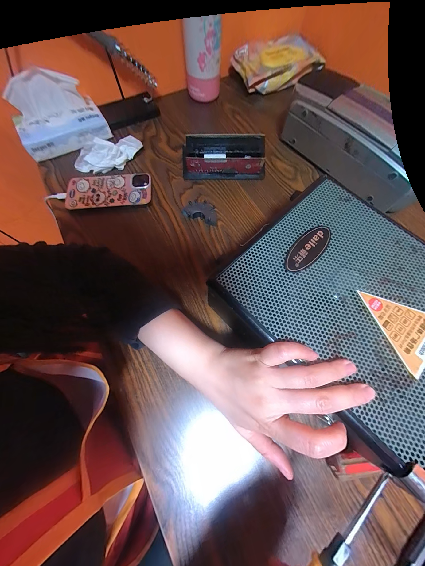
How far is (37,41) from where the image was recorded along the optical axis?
23.2cm

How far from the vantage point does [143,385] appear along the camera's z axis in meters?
0.25

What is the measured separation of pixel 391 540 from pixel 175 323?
1.040ft

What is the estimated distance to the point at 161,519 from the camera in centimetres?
20.6

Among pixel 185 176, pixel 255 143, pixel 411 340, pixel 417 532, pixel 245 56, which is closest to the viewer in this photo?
pixel 411 340

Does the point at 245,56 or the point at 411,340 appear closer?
the point at 411,340

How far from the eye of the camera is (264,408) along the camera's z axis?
0.527 ft

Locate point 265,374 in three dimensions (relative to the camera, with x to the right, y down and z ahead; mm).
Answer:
(45, 78, 166)

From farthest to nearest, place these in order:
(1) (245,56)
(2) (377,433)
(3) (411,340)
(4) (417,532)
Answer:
(1) (245,56) > (4) (417,532) > (3) (411,340) > (2) (377,433)

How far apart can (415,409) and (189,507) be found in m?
0.24

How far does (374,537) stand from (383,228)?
32.4 cm

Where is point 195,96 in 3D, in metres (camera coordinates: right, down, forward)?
(-0.034, -0.381, 0.395)

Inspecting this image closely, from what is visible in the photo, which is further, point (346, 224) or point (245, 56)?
point (245, 56)

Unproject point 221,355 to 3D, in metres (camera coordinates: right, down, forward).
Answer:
(0.010, 0.075, 0.200)

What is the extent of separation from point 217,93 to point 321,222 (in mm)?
406

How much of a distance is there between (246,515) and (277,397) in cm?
16.7

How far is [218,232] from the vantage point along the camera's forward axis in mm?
326

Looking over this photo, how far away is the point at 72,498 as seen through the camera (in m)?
0.13

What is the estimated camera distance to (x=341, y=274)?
19.9cm

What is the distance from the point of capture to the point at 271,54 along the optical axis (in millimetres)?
401

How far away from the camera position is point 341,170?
333 millimetres

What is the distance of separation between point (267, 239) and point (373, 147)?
0.24 meters

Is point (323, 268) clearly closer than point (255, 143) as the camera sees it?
Yes
